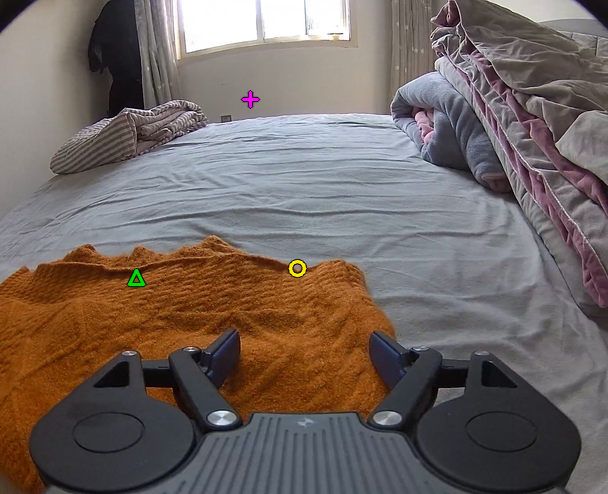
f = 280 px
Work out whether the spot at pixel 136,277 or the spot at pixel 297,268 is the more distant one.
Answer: The spot at pixel 297,268.
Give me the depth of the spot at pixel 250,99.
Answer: 187.3 cm.
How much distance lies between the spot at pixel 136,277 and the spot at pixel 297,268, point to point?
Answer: 16.4 cm.
